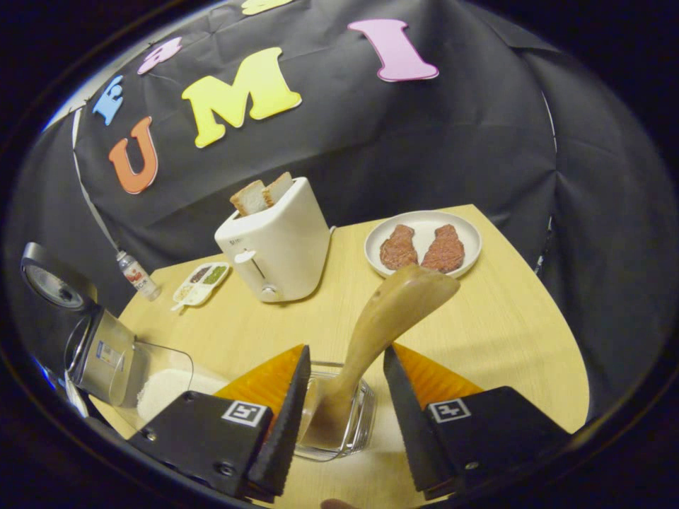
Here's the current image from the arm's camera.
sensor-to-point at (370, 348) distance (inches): 4.4
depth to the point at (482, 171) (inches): 21.1
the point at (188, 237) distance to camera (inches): 27.2
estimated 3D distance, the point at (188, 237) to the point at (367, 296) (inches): 27.9
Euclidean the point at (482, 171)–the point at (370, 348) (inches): 26.8
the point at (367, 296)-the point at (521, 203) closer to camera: point at (367, 296)
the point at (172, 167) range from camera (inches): 21.4
